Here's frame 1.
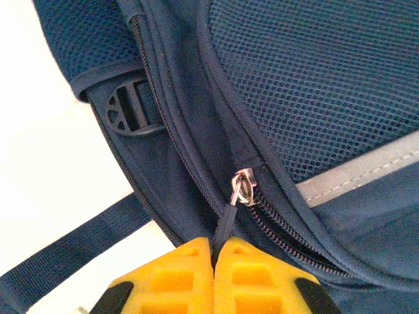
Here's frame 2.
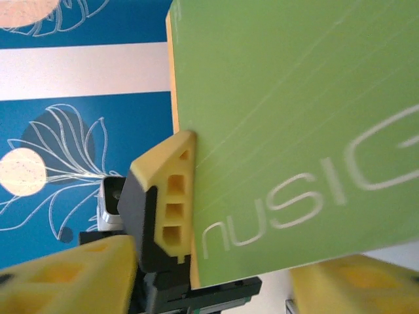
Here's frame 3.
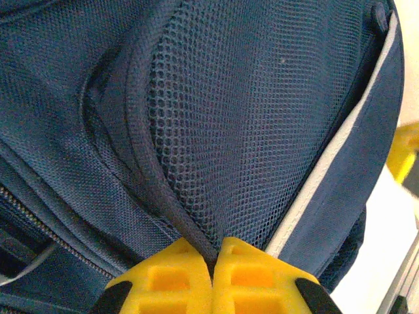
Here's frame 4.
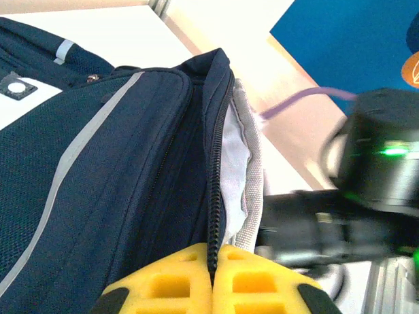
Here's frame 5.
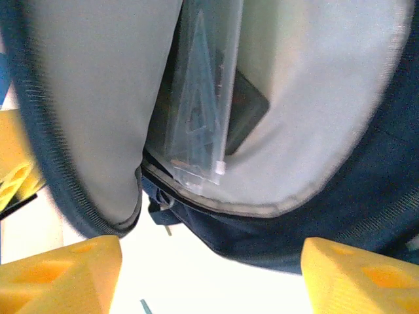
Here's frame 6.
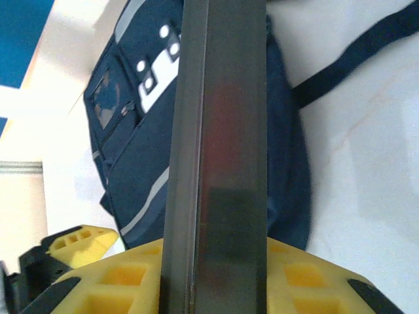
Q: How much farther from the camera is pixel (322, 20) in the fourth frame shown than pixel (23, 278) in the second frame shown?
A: 39.1 centimetres.
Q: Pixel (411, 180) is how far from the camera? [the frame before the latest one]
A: ~14.6 centimetres.
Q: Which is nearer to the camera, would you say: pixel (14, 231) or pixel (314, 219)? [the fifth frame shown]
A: Pixel (314, 219).
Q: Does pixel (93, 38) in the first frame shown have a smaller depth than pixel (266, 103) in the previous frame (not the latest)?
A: Yes.
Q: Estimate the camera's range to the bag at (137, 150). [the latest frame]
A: ~31.2 centimetres.
